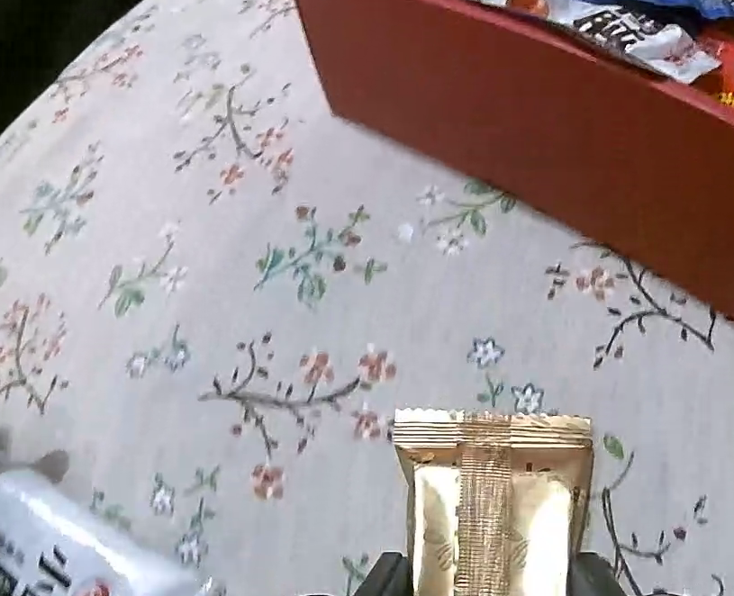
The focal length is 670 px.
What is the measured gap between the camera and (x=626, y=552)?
0.488 ft

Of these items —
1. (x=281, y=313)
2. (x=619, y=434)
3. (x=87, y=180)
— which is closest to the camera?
(x=619, y=434)

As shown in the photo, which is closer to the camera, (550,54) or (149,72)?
(550,54)

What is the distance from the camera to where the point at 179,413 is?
19.6cm

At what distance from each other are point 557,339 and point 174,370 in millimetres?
116

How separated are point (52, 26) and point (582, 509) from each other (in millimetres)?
517

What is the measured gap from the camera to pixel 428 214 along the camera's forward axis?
0.21 meters

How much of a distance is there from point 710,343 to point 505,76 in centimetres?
9.3

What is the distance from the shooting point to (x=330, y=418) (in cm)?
18.5

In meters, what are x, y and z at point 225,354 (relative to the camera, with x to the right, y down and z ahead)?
(-0.044, 0.016, 0.203)

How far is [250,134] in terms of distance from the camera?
9.92 inches

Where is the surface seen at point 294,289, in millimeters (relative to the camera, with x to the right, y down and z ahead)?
(-23, -3, 210)

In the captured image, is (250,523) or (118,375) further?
(118,375)

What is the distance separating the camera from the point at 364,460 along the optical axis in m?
0.18

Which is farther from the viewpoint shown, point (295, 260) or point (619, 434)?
point (295, 260)

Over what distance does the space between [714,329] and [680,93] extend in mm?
75

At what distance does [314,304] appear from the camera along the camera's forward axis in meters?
0.20

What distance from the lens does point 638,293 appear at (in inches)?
7.26

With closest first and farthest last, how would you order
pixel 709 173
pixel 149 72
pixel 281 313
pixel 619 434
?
pixel 709 173
pixel 619 434
pixel 281 313
pixel 149 72

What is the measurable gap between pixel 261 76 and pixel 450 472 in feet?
0.64

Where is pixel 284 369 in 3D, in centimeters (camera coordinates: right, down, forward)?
(-2.4, 2.0, 19.6)

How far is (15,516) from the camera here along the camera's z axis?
0.18 m
